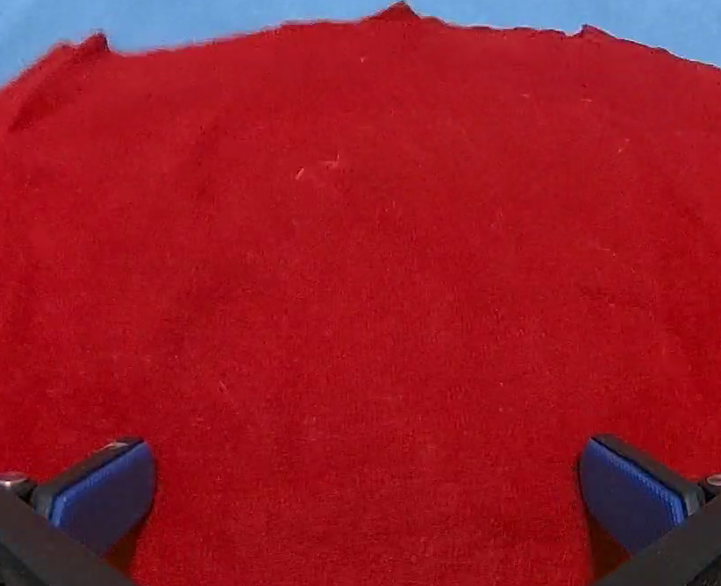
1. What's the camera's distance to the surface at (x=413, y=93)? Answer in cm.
23.4 cm.
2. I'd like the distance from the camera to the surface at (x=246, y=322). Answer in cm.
16.2 cm.
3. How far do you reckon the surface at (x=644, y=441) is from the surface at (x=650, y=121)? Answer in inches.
5.5 in.
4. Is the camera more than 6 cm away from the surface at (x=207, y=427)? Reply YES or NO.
YES.
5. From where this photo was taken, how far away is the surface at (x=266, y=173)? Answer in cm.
19.9 cm.
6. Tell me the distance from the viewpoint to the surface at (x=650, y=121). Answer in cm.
23.1 cm.
